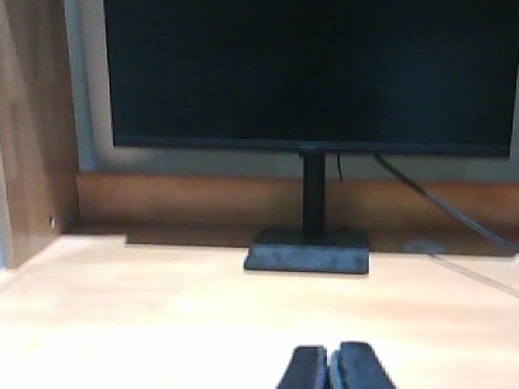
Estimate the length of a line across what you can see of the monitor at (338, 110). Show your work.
Real size ≈ 53.1 cm
Opposite edges: (111, 110), (513, 110)
Apparent size = 513 - 111 = 402 px
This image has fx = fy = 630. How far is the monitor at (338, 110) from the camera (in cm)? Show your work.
Depth = focal length · real size / apparent size = 630 · 53.1 / 402 = 83.2 cm
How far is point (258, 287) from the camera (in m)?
0.81
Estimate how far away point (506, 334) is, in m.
0.70
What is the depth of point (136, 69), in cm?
82.2
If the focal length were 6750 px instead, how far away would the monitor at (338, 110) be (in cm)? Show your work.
Depth = focal length · real size / apparent size = 6750 · 53.1 / 402 = 891.6 cm
